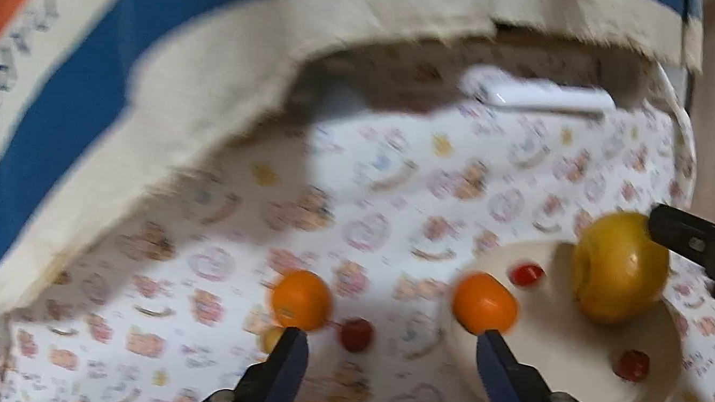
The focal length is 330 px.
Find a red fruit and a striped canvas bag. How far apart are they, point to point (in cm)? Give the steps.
Red fruit: pixel (356, 334), depth ≈ 22.8 cm
Striped canvas bag: pixel (231, 25), depth ≈ 9.1 cm
Offset across the image ≈ 14.9 cm
Depth offset = 22.8 - 9.1 = 13.7 cm
Straight-line distance = √(offset across the image² + depth offset²) = √(14.9² + 13.7²) = 20.2 cm
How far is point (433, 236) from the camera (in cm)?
28.6
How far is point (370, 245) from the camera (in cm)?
27.3
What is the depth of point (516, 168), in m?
0.272
